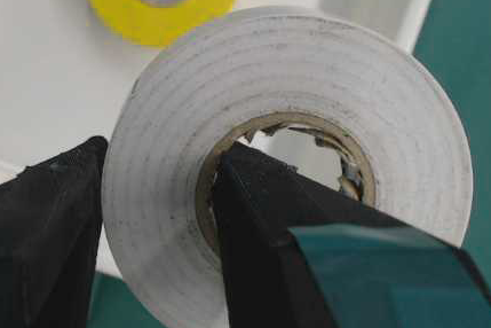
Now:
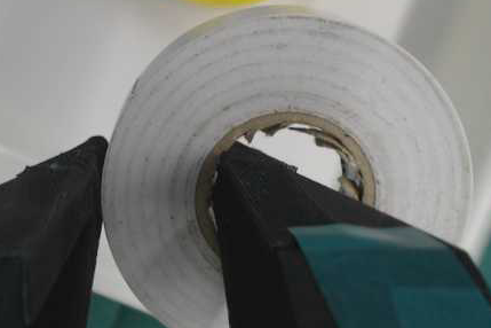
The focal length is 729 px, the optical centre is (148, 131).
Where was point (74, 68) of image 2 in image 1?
[58, 99]
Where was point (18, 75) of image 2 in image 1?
[16, 106]
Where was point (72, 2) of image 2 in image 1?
[55, 50]
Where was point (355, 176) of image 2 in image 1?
moved
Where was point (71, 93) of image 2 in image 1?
[57, 118]
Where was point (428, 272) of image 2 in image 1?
on the gripper
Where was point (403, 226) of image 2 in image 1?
on the gripper
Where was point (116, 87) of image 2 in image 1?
[90, 112]
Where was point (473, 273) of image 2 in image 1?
on the gripper
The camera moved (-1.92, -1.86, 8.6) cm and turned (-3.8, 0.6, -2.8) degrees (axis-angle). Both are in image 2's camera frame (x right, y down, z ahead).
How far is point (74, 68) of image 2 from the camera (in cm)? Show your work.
Same point in image 1: (58, 99)
Lens distortion: small
With the camera's turn undone = (58, 99) rotated by (3.8, -0.6, 2.8) degrees = (53, 46)
Parallax in y = 46 − 68 = -22 px
Pixels from centre = 46 − 131 = -85 px
Depth = (focal length × move down − pixels from centre × move ahead) ÷ parallax = (729 × (-1.86) − (-85) × 8.6) ÷ (-22) = (-1355.94 − (-731)) ÷ (-22) = -624.94 ÷ (-22) = 28.4 cm
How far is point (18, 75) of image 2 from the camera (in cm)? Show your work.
Same point in image 1: (16, 106)
Lens distortion: small
With the camera's turn undone = (16, 106) rotated by (3.8, -0.6, 2.8) degrees = (10, 51)
Parallax in y = 51 − 75 = -24 px
Pixels from centre = 51 − 131 = -80 px
Depth = (focal length × move down − pixels from centre × move ahead) ÷ parallax = (729 × (-1.86) − (-80) × 8.6) ÷ (-24) = (-1355.94 − (-688)) ÷ (-24) = -667.94 ÷ (-24) = 27.8 cm
